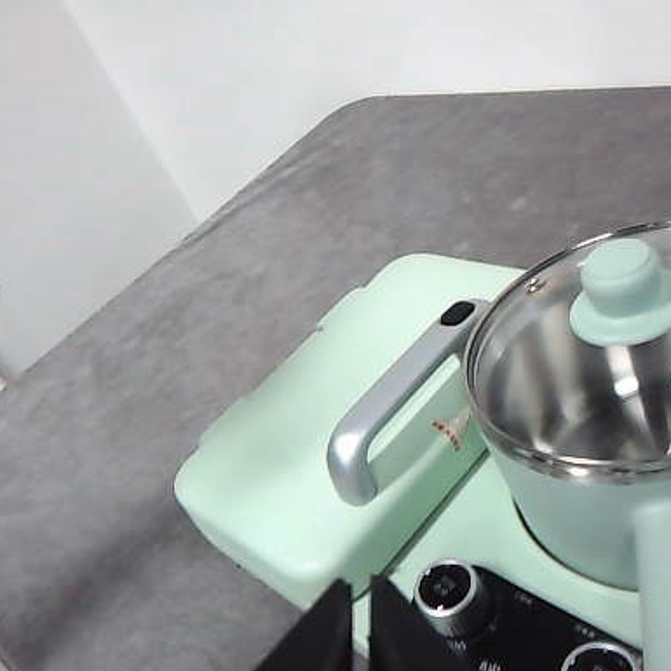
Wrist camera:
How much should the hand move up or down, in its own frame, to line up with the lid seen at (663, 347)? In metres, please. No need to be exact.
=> 0.02 meters down
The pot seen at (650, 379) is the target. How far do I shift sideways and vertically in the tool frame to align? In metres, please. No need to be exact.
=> 0.13 meters right; 0.04 meters down
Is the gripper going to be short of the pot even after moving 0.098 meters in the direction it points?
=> Yes
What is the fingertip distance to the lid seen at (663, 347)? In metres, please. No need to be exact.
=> 0.26 meters
